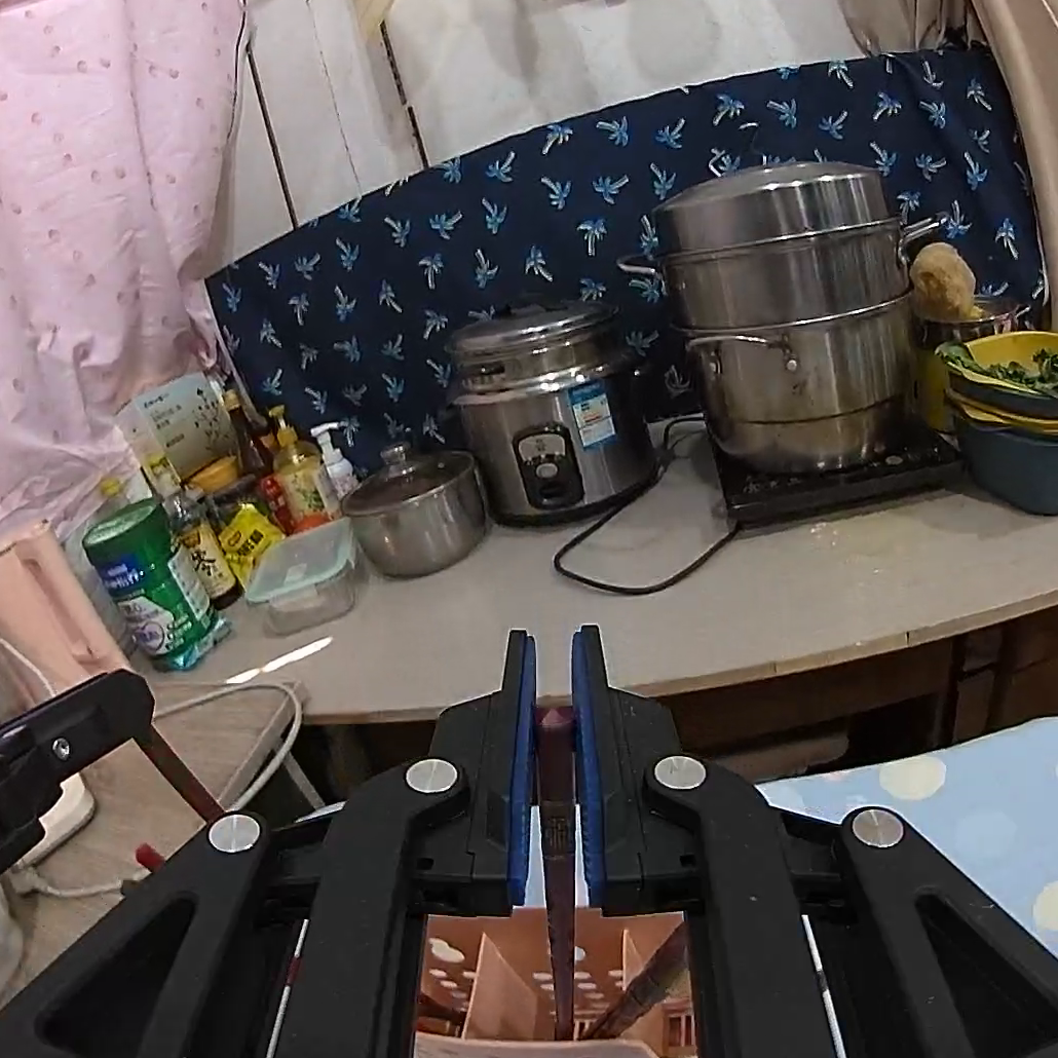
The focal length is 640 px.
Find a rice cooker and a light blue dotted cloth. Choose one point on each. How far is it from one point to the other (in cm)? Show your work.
Rice cooker: at (541, 394), depth ≈ 75.1 cm
Light blue dotted cloth: at (1050, 811), depth ≈ 27.7 cm
Difference in the image plane ≈ 46.4 cm
Depth difference = 75.1 - 27.7 = 47.4 cm
Straight-line distance = sqrt(difference in the image plane^2 + depth difference^2) = sqrt(46.4^2 + 47.4^2) = 66.3 cm
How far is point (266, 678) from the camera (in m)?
0.657
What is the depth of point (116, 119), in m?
0.720
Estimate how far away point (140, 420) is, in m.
0.893
